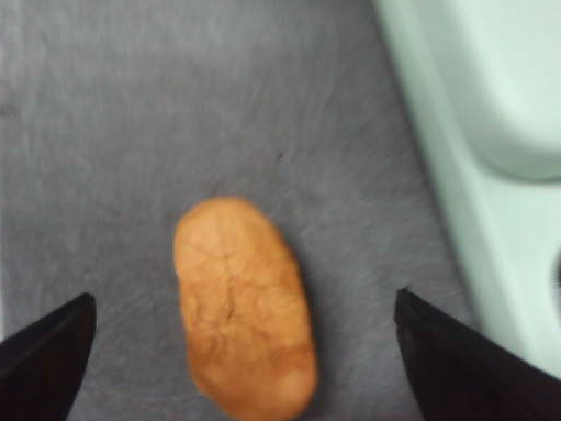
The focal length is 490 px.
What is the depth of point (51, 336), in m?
0.098
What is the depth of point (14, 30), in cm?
27.4
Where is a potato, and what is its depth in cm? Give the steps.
Location: (243, 335)
Edges: (183, 321), (307, 302)
Size in the image = √((307 − 183)² + (321 − 302)²) = 125 px
Real size ≈ 5.0 cm
Depth = focal length × real size / size in the image = 490 × 5.0 / 125 = 19.6 cm
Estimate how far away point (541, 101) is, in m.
0.182
